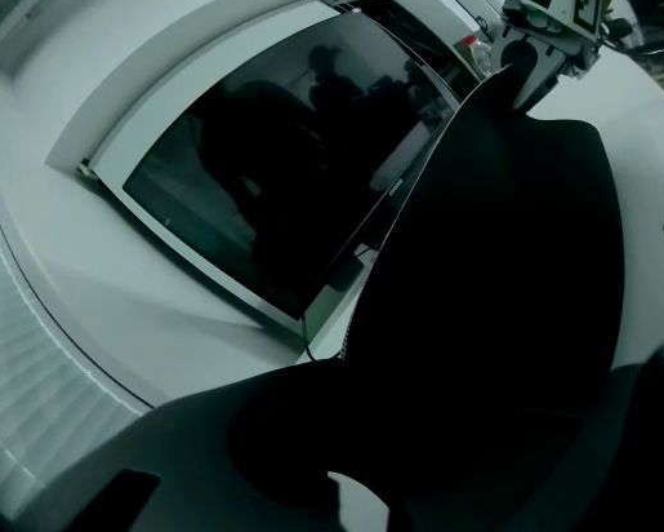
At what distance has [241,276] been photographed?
0.984 ft

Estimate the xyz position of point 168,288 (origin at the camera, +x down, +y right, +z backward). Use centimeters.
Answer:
(6.3, -45.2, -45.1)

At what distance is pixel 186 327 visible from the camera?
379 millimetres

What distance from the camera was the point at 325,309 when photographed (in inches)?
20.56

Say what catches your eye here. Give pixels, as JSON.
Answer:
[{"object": "black mat", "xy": [490, 270]}]

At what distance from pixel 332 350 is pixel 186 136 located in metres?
0.469

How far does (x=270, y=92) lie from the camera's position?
255 mm

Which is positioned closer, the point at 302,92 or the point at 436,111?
the point at 302,92

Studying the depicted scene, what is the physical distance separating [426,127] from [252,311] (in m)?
0.827

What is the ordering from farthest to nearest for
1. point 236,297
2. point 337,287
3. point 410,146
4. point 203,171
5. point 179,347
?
1. point 236,297
2. point 337,287
3. point 410,146
4. point 179,347
5. point 203,171

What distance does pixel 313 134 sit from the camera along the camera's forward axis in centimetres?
29.3

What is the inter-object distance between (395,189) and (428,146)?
0.150 m

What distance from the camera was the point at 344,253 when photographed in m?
0.352

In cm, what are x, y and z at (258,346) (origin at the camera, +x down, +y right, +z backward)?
(23.5, -21.7, -53.2)

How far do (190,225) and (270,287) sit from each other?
0.524ft

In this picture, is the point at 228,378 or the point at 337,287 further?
the point at 337,287

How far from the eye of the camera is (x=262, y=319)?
2.413 feet

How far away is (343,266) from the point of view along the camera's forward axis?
46.6 centimetres
